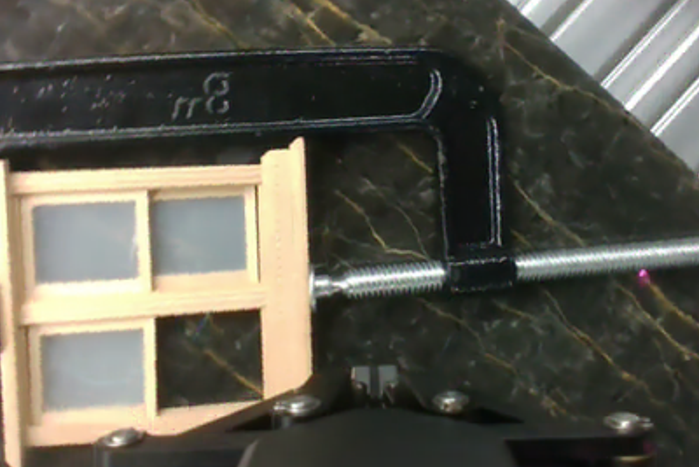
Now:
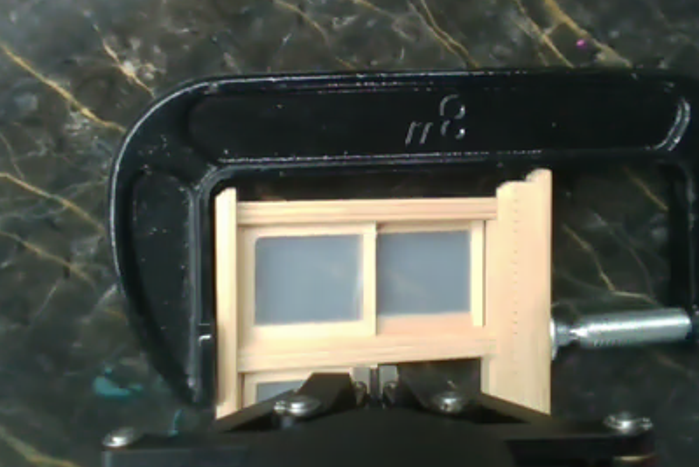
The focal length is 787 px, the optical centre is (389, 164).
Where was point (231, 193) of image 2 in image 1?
[2, 165]
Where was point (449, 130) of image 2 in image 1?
[214, 105]
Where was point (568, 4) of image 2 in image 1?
out of view
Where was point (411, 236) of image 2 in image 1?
[186, 202]
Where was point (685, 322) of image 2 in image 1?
[441, 273]
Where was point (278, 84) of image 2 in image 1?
[47, 69]
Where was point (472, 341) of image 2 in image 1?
[246, 295]
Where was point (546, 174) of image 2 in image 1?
[299, 142]
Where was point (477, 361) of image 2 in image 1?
[257, 313]
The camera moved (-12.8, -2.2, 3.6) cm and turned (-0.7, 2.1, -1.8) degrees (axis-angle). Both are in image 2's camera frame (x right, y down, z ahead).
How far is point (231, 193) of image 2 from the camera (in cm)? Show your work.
In image 1: (2, 165)
Lens distortion: small
Corrected for the turn = (2, 165) rotated by (0.7, -2.1, 1.8) degrees = (-34, 142)
Shift in x = -34 - 231 = -265 px
Pixels from centre = -34 - 389 = -423 px
Depth = (focal length * move right - pixels from centre * move ahead) / shift = (787 * (-12.8) - (-423) * 3.6) / (-265) = (-10073.6 - (-1522.8)) / (-265) = -8550.8 / (-265) = 32.3 cm
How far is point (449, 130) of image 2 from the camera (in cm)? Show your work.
In image 1: (214, 105)
Lens distortion: small
Corrected for the turn = (214, 105) rotated by (0.7, -2.1, 1.8) degrees = (185, 89)
Shift in x = 185 - 449 = -264 px
Pixels from centre = 185 - 389 = -204 px
Depth = (focal length * move right - pixels from centre * move ahead) / shift = (787 * (-12.8) - (-204) * 3.6) / (-264) = (-10073.6 - (-734.4)) / (-264) = -9339.2 / (-264) = 35.4 cm
